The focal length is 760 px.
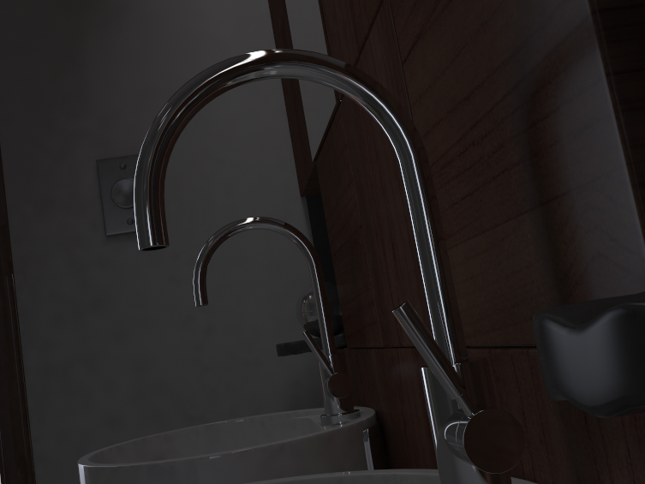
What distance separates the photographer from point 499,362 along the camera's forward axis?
532mm

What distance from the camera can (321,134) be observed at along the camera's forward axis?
115 cm

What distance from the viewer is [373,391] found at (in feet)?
3.51

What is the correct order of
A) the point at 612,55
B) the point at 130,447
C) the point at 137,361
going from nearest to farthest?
the point at 612,55, the point at 130,447, the point at 137,361

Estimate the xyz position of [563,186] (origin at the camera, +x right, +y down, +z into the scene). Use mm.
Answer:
(123, -29, 397)

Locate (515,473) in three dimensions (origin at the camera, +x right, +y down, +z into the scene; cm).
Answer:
(13, 16, 54)

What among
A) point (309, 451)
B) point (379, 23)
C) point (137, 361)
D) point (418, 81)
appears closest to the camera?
point (418, 81)

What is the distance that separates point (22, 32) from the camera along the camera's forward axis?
5.21ft

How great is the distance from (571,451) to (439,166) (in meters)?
0.24

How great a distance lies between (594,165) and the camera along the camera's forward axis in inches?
14.2

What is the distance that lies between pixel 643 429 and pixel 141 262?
1.30 metres

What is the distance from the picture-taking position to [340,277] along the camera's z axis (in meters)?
1.21

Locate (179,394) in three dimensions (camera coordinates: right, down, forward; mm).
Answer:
(-288, 306, 1519)

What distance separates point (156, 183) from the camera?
462 millimetres

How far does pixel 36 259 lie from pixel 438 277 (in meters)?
1.24

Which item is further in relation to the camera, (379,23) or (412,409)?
(412,409)

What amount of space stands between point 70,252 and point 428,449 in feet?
3.26

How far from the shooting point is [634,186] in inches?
13.1

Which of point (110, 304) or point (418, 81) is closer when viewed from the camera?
point (418, 81)

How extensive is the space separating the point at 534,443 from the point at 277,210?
114 centimetres

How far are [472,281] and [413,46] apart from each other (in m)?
0.20

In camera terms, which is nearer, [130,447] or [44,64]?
[130,447]

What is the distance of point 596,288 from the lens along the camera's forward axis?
1.25 ft
